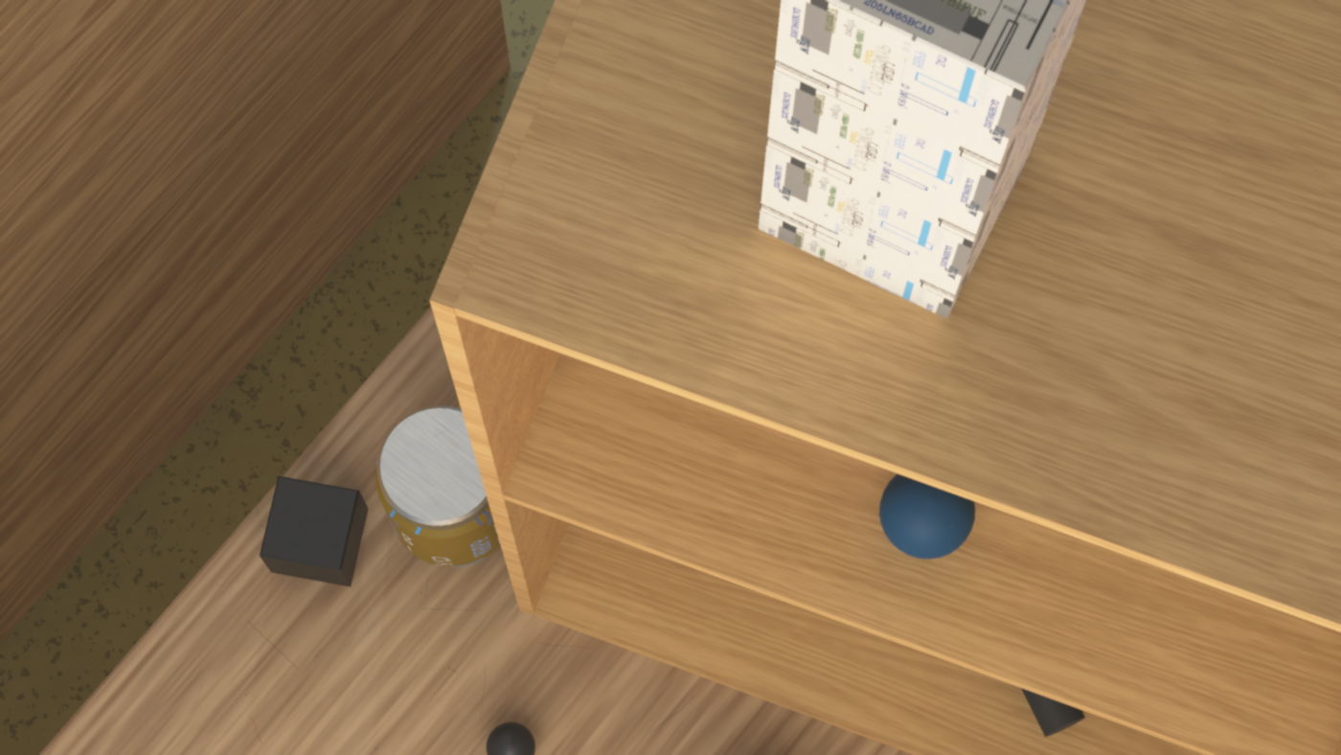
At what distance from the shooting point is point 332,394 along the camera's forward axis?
7.881ft

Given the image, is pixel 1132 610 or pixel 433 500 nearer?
pixel 1132 610

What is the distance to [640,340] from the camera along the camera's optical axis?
0.898 m

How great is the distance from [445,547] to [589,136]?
1.699ft

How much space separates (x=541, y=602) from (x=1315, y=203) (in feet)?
2.078

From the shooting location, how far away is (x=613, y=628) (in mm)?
1432

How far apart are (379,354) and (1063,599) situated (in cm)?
134.3

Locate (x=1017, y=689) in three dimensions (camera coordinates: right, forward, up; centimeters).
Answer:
(19.3, 142.2, -17.3)

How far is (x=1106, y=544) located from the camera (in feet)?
2.892

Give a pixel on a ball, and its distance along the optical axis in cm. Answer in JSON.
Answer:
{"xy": [924, 518], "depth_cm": 112.3}

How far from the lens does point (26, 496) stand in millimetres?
2156

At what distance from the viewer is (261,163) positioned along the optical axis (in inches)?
83.20

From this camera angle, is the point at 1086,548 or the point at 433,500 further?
the point at 433,500

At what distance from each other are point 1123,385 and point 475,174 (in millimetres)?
1620

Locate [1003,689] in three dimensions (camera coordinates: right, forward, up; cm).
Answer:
(18.5, 142.2, -17.3)

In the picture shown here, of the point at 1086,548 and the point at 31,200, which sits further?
the point at 31,200

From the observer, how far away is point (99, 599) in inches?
92.41

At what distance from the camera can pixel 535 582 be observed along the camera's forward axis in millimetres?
1395
